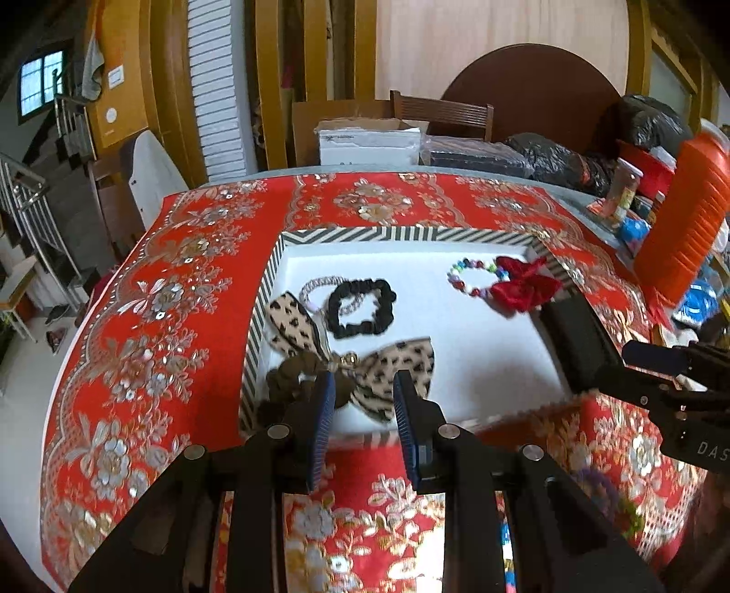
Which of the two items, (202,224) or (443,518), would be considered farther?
(202,224)

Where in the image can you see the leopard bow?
(388, 370)

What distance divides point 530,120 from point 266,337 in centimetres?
133.8

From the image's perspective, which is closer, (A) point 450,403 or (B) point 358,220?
(A) point 450,403

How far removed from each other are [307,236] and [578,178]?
975mm

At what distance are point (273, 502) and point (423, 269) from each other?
0.291 meters

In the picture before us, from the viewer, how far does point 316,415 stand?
0.293 ft

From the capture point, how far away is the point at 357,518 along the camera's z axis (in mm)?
145

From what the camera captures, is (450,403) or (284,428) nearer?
(284,428)

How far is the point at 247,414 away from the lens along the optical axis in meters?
0.166

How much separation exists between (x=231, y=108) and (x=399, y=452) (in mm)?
1174

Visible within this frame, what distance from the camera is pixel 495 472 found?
60mm

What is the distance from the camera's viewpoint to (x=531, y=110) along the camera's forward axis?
0.842 m

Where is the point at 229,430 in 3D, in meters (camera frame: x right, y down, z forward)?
(-0.105, 0.096, 0.184)

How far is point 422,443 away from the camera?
73 mm

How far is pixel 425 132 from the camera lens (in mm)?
1038

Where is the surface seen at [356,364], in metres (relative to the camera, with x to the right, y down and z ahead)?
(-0.007, 0.043, 0.205)

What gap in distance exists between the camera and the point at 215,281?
0.304 meters
